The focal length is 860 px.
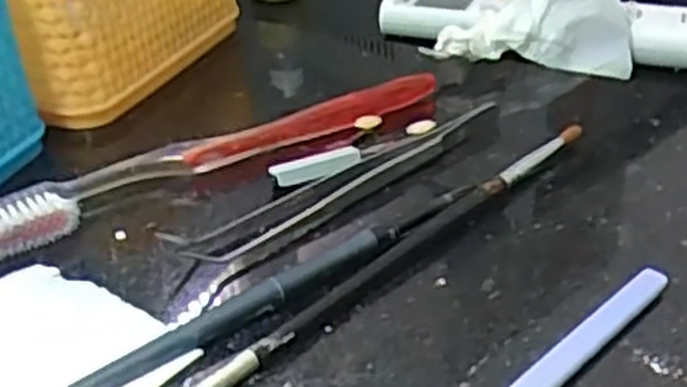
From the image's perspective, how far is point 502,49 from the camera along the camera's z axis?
1.248ft

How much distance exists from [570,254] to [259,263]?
100 millimetres

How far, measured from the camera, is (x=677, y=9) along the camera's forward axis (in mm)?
434

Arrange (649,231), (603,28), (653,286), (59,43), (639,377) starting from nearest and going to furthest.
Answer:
(639,377) → (653,286) → (649,231) → (59,43) → (603,28)

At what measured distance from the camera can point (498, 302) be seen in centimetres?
25.4

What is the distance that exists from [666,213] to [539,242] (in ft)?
0.159

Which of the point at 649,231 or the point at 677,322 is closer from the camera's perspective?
the point at 677,322

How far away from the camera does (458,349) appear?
23.7cm

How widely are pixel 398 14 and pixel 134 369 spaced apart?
284mm

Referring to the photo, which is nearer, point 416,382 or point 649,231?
point 416,382

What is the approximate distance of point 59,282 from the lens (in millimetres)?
276

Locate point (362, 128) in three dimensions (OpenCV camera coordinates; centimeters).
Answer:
(0.8, -2.6, 34.2)

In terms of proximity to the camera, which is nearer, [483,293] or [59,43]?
[483,293]

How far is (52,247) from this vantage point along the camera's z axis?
293mm

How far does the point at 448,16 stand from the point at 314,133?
0.153 meters

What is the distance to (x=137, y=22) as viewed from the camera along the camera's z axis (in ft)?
1.193

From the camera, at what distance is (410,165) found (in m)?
0.316

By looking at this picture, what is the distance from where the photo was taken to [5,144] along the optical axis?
0.323 meters

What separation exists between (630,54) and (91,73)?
0.827 feet

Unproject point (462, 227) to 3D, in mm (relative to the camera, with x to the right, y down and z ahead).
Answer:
(40, 11, 283)

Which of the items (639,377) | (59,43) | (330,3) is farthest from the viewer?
(330,3)

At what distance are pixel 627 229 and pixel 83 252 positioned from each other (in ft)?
0.583

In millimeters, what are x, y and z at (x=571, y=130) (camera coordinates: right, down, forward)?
(88, -25, 323)
